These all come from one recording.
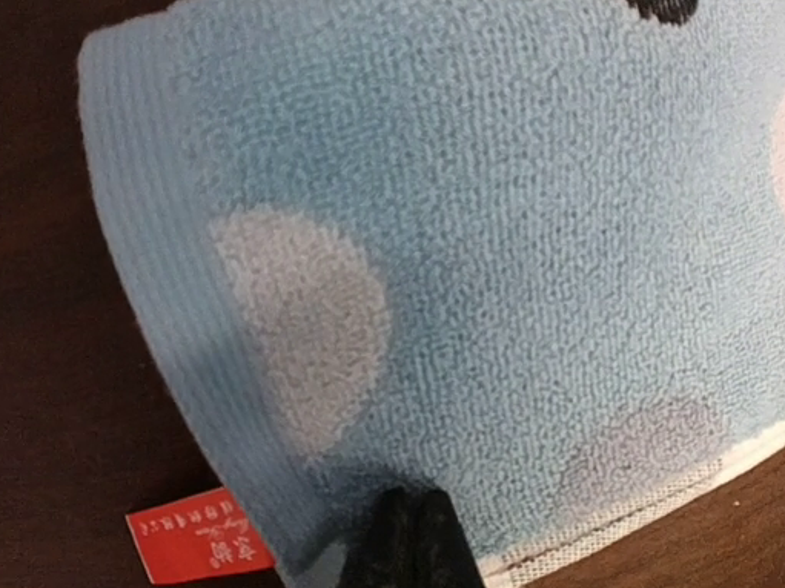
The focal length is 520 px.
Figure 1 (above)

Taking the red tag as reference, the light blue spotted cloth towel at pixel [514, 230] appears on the right side in the photo.
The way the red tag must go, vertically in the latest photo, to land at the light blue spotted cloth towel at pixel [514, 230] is up.
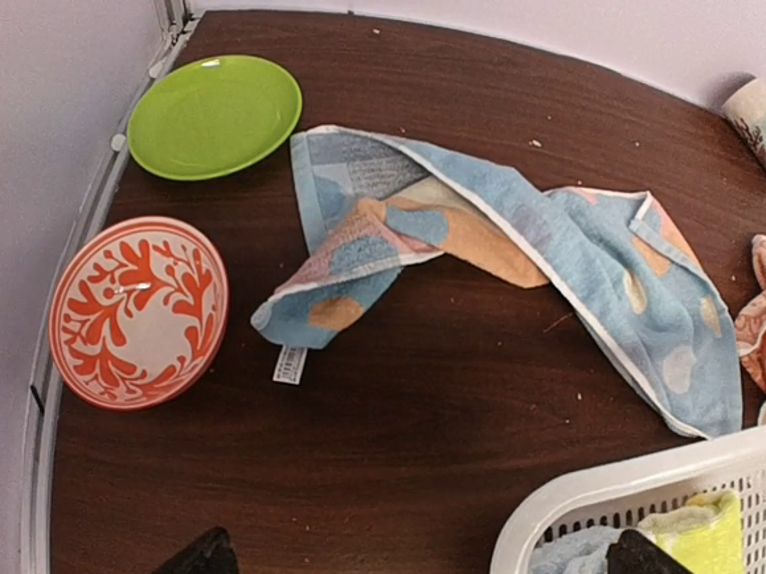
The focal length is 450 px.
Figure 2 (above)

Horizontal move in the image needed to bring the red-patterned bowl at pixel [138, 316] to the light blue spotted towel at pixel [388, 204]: right.
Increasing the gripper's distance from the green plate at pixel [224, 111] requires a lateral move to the right.
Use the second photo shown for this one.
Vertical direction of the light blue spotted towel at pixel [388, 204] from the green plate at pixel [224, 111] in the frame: down
